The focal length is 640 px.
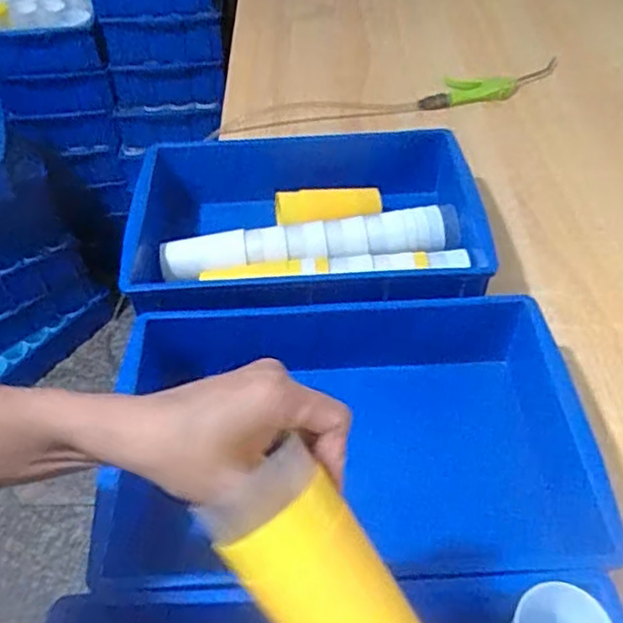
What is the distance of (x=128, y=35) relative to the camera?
5.124 ft

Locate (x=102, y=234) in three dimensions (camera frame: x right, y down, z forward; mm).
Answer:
(-587, -215, 1790)

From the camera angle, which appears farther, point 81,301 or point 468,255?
point 81,301

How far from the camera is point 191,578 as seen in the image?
0.460 metres

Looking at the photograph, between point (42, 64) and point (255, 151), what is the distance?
1065 mm

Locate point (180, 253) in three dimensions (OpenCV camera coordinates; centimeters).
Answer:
(-15.8, -7.0, 76.7)

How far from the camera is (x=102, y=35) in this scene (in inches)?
60.36

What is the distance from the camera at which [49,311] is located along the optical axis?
164.3 cm

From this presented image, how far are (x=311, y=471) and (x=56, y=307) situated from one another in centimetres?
151.1

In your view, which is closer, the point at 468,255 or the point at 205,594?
the point at 205,594

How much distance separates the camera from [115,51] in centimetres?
159.4

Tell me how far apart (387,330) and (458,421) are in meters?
0.111

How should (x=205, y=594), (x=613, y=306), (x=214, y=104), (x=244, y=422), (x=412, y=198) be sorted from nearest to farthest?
1. (x=244, y=422)
2. (x=205, y=594)
3. (x=613, y=306)
4. (x=412, y=198)
5. (x=214, y=104)

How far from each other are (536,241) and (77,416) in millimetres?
678

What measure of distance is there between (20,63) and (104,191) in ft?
1.240

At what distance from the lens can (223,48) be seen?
4.843 ft

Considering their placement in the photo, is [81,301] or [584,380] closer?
[584,380]

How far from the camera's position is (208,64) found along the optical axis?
4.984ft

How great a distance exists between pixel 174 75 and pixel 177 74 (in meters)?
0.011

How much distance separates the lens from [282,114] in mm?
1047

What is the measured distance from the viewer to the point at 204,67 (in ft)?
5.004

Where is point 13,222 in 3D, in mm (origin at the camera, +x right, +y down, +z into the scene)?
(-643, -192, 1374)

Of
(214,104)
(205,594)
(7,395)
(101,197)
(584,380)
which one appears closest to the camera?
(7,395)
